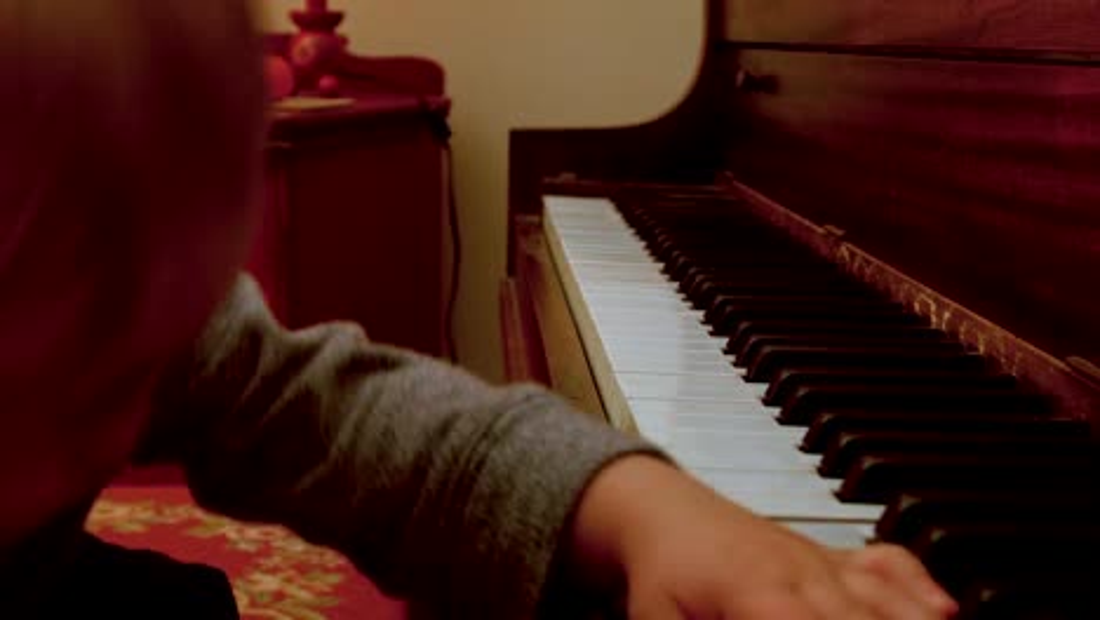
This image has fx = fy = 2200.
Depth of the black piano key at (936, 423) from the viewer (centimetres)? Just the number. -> 69.8
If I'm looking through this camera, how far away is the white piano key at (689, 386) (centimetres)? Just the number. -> 76.7
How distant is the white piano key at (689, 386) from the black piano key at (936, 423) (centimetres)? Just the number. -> 10.1
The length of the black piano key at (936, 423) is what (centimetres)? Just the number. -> 8.9
